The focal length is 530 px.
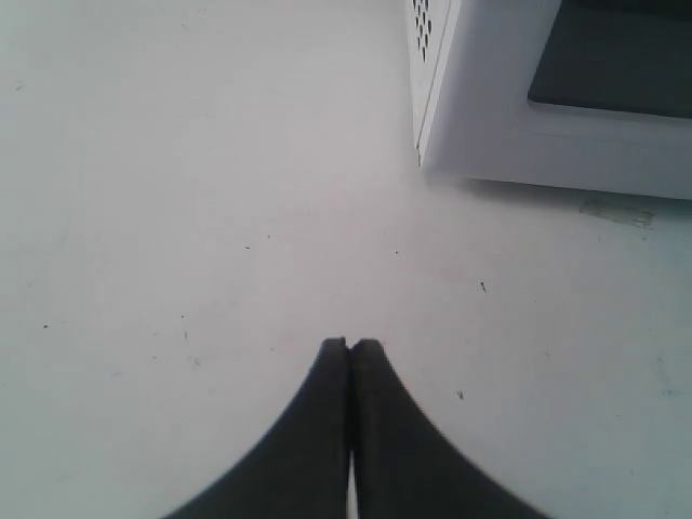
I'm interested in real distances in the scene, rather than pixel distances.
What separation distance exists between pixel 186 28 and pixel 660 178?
1.466 feet

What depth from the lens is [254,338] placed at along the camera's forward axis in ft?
0.864

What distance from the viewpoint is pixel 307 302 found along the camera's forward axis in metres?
0.285

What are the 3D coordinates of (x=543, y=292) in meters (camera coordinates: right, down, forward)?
(0.114, 0.033, 0.306)

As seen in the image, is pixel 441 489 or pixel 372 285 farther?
pixel 372 285

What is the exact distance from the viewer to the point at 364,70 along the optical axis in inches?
19.92

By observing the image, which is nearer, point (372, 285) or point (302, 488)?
point (302, 488)

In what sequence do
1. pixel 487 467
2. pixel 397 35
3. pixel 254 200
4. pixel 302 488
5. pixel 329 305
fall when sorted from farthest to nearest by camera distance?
1. pixel 397 35
2. pixel 254 200
3. pixel 329 305
4. pixel 487 467
5. pixel 302 488

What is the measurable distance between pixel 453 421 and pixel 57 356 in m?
0.182

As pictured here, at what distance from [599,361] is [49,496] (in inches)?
9.98

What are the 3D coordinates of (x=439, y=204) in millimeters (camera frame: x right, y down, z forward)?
(65, -21, 360)

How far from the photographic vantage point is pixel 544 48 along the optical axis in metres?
0.270

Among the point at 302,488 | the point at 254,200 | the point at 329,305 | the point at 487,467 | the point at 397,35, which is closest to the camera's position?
the point at 302,488

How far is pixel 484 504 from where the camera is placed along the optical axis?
0.062 m

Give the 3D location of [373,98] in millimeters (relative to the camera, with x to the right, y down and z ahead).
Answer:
(26, -120, 467)

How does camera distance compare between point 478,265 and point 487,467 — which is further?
point 478,265

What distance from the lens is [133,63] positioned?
1.555ft

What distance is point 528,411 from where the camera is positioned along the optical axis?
0.812 ft

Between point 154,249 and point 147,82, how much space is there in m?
0.207

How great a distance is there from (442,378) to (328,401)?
181mm

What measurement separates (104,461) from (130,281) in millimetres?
98

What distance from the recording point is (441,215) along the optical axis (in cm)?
35.2

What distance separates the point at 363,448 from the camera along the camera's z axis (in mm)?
80
